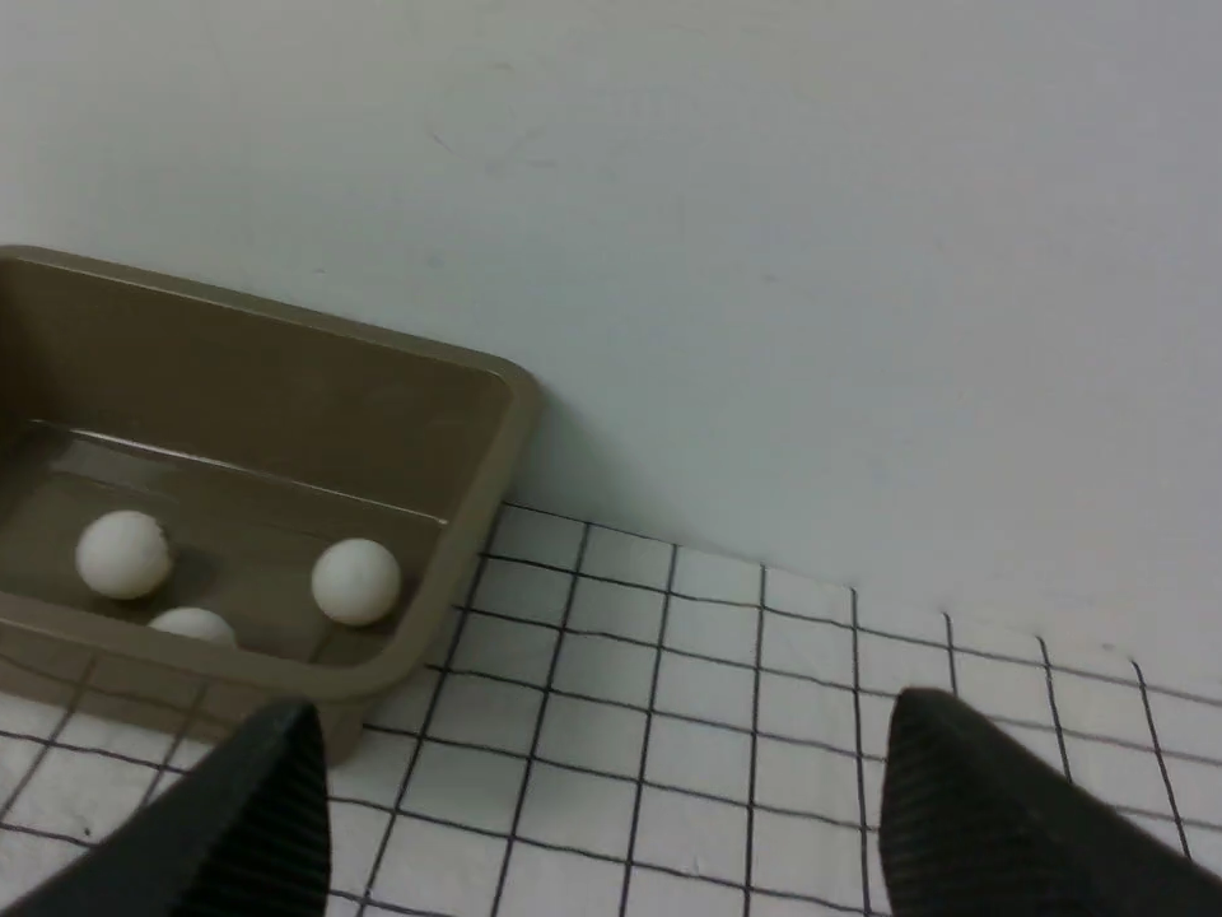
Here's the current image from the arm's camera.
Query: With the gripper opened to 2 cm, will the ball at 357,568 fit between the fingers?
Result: Nope
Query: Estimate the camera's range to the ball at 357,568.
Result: 51.6 cm
